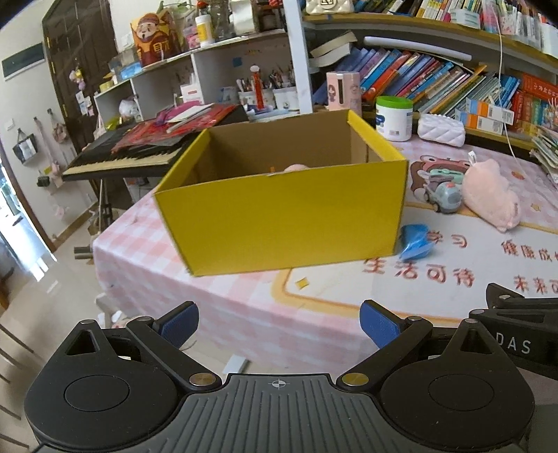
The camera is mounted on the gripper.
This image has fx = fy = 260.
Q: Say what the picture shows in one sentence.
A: The picture shows a black gripper in front of a cloth-covered table holding a big yellow box, in a cluttered room with bookshelves and a musical keyboard.
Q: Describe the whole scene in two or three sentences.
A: A large open yellow box stands on a table covered with a pale pink, patterned cloth, with a few small blue, grey and pink items to its right. Behind it are shelves filled with books and assorted odds and ends, and a musical keyboard stands to the left. Black gripper parts are visible along the bottom of the view.
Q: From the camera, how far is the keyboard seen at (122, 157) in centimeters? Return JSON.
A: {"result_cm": 76.2}
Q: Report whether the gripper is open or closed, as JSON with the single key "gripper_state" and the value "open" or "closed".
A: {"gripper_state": "open"}
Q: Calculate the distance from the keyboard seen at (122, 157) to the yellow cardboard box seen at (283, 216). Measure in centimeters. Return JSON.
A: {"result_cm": 80.6}
